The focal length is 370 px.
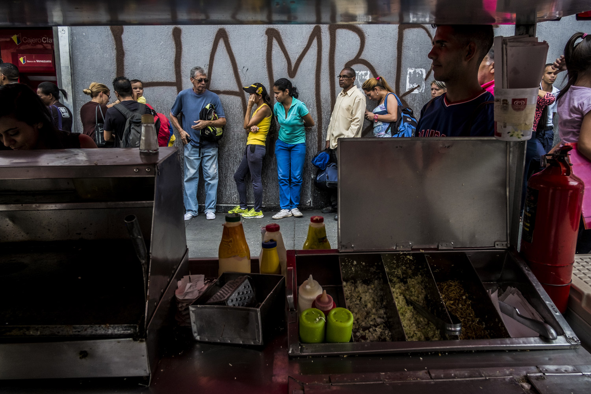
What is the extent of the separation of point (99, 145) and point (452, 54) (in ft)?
13.4

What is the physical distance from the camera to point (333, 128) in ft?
17.2

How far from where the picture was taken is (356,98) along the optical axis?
16.4ft

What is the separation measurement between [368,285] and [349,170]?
0.47m

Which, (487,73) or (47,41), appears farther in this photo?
(47,41)

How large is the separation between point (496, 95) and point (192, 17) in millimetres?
1247

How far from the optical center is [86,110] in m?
4.64

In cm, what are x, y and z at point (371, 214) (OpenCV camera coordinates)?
(30, 7, 149)

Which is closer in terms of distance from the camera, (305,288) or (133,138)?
(305,288)

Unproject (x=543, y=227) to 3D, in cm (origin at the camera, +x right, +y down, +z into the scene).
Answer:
(90, 11, 136)

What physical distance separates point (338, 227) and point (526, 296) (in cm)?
72

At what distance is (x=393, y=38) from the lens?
205 inches

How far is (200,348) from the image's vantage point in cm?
122

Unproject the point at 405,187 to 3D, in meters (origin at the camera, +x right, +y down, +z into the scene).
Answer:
(0.44, -0.04, 1.48)

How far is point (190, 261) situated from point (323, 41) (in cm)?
442

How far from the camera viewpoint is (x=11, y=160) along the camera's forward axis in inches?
49.5

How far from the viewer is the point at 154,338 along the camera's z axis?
1.12 m

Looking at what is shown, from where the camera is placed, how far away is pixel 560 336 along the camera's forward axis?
1.16m

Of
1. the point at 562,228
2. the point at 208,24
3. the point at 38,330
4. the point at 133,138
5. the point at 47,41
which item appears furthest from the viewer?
the point at 47,41

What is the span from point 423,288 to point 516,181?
0.57 metres

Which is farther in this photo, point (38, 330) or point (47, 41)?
point (47, 41)

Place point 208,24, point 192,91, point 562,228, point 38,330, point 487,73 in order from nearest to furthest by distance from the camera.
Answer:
point 38,330, point 562,228, point 208,24, point 487,73, point 192,91

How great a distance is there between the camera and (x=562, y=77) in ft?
17.3
